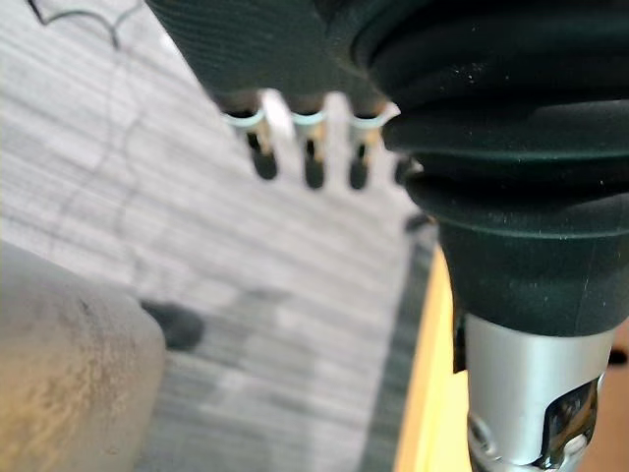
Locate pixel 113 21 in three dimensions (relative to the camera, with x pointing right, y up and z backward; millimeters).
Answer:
(-406, 431, -575)

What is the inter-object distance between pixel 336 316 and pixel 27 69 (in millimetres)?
689

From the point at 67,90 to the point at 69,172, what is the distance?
0.500ft

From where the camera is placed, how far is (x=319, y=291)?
0.606m

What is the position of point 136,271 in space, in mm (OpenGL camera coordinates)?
(-302, -44, -482)

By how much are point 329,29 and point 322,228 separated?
57.6 centimetres

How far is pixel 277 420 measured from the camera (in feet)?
1.673

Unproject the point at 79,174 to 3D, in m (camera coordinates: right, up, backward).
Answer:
(-0.395, 0.113, -0.484)

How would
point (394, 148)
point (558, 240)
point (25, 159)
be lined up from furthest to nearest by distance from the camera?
point (25, 159) > point (394, 148) > point (558, 240)

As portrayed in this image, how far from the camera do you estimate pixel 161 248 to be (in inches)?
19.95

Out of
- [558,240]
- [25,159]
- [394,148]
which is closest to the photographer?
[558,240]

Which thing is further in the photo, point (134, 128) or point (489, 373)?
point (134, 128)

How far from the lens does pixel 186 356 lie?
18.89 inches

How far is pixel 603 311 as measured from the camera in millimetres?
67

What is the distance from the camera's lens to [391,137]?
0.261 feet

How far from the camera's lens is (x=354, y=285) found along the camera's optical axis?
0.642 m

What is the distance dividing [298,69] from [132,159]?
55.0 centimetres

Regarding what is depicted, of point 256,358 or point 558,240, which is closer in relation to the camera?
point 558,240

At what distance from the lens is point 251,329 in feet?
1.743

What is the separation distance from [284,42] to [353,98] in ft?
0.123

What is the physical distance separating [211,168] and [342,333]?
41.6cm

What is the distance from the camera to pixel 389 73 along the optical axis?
0.233 ft

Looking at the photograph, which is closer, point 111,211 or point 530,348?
point 530,348
